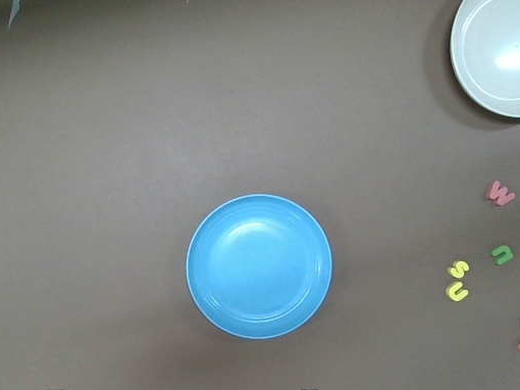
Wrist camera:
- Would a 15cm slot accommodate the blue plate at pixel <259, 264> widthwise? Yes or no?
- No
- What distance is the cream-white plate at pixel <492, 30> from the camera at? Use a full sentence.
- The depth of the cream-white plate at pixel <492, 30> is 20in.
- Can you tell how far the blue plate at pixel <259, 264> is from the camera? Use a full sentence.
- Looking through the camera, the blue plate at pixel <259, 264> is about 22in away.
